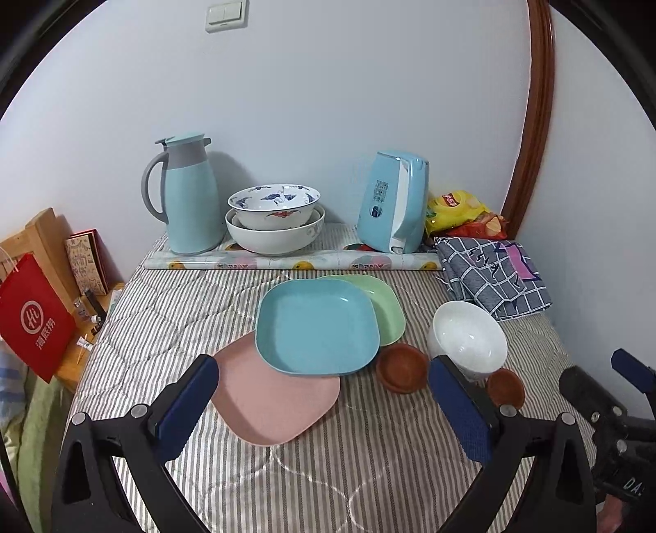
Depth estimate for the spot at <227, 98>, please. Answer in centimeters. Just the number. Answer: 39.8
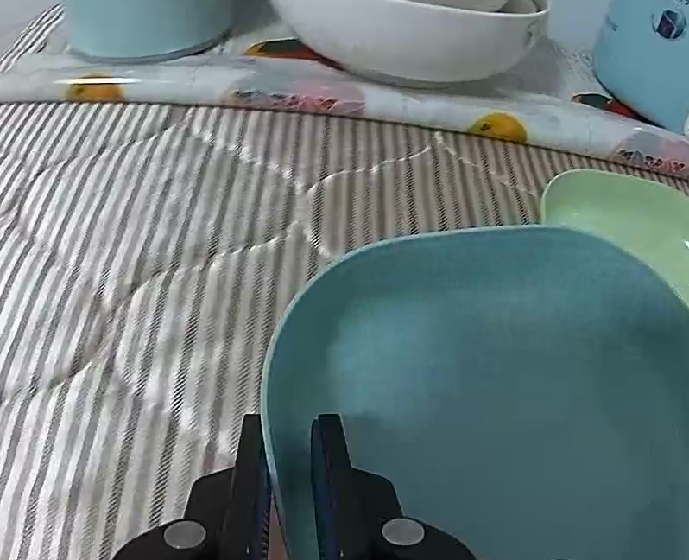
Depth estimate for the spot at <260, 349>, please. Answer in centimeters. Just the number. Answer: 21.2
